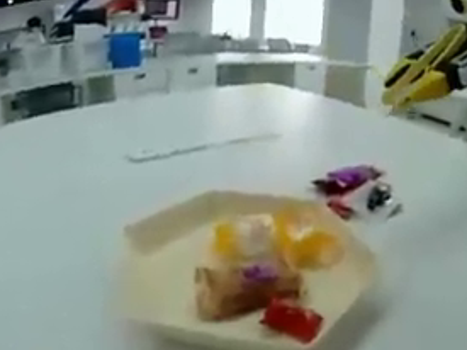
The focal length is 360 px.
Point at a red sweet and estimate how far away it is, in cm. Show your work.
Pixel: (296, 321)
Opposite edges: (265, 309), (318, 330)
Apparent size = sqrt((318 - 265)**2 + (330 - 309)**2) = 57 px
Physical size ~ 4.0 cm
Depth = focal length * physical size / apparent size = 360 * 4.0 / 57 = 25.3 cm
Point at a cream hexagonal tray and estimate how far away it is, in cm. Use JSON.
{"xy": [172, 238], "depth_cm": 33.6}
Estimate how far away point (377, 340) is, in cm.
24.7
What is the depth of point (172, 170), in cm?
51.2
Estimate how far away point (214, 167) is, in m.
0.53
